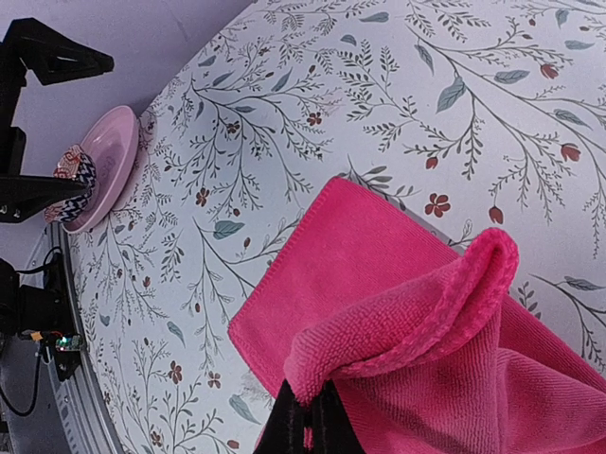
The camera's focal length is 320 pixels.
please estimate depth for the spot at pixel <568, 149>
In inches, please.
6.4 inches

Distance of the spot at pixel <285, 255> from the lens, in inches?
8.9 inches

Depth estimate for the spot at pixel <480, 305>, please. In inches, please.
4.0 inches

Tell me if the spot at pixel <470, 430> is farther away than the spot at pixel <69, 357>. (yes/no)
no

